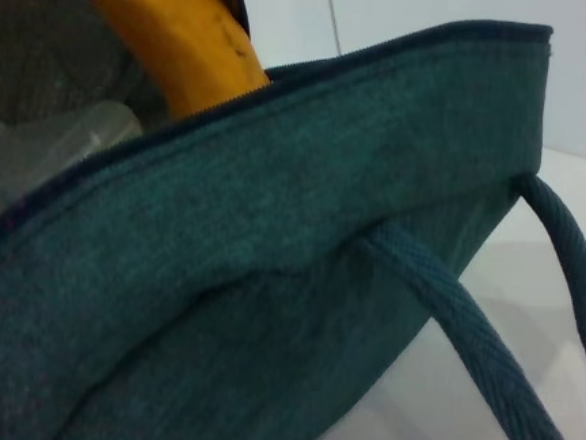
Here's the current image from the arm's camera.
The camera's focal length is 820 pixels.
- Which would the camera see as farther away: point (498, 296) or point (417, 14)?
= point (417, 14)
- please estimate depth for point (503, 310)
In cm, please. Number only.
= 37.4
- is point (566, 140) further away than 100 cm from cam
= nope
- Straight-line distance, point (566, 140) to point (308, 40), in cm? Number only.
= 24.6
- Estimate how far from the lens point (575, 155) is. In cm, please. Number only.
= 46.7
